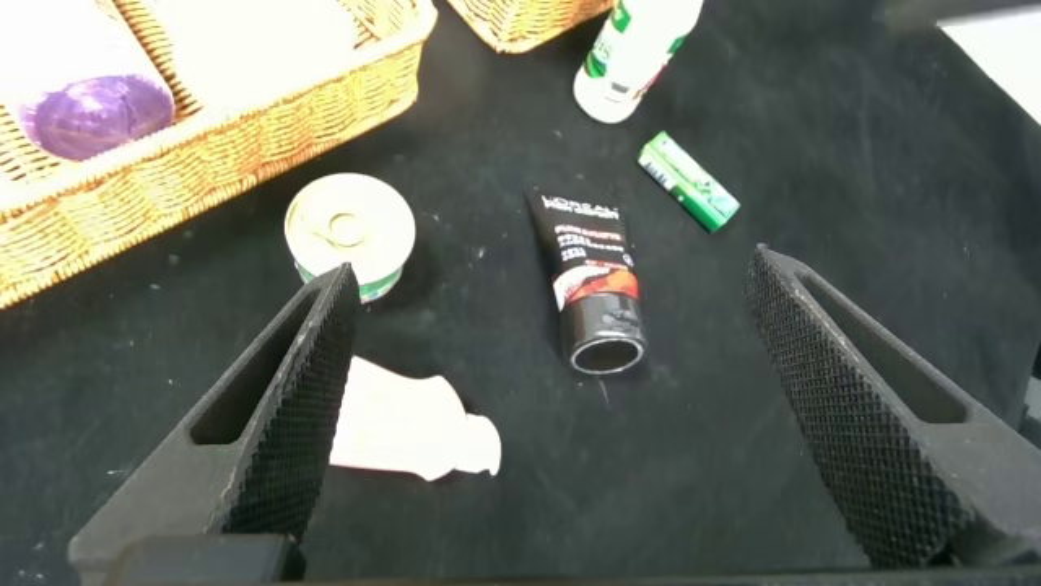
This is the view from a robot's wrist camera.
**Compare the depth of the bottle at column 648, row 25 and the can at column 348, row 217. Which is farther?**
The bottle

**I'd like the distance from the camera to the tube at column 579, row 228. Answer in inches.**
Roughly 13.1 in

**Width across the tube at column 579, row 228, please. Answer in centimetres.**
Roughly 5.0 cm

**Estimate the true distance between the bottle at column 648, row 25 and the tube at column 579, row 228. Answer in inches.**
Roughly 5.4 in

